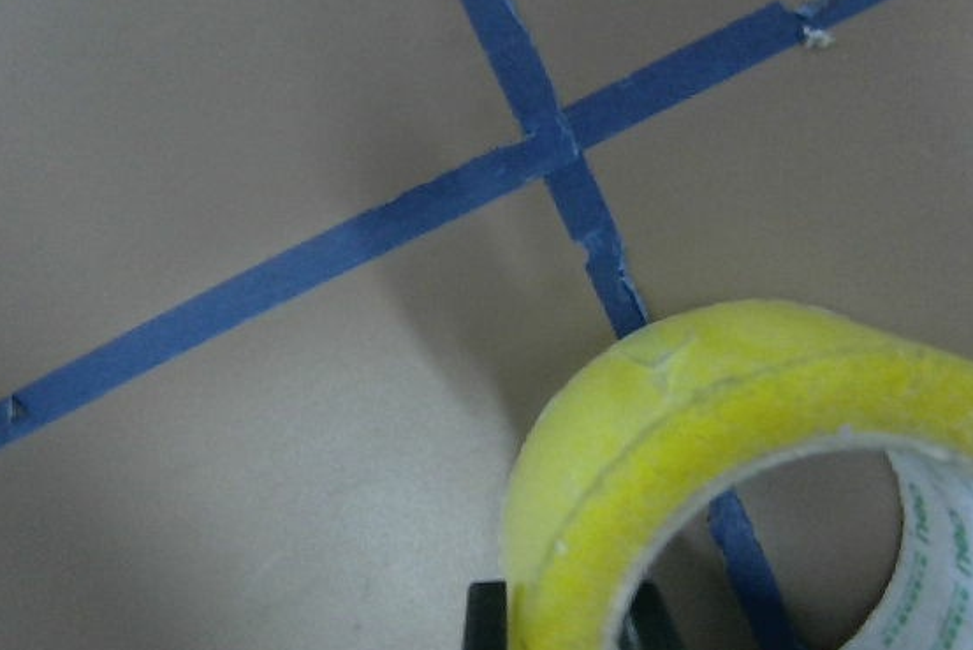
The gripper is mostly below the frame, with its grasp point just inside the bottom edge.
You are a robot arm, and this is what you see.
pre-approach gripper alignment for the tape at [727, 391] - 1 inch to the right, then 2 inches up
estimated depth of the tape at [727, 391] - 5 inches
